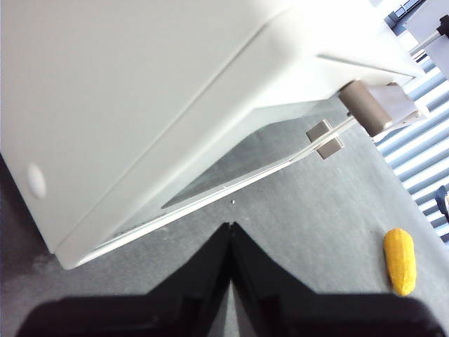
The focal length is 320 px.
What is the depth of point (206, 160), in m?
0.131
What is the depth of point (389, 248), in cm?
53.4
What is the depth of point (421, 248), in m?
0.692
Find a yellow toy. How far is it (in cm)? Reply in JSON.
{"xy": [400, 262], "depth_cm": 50.2}
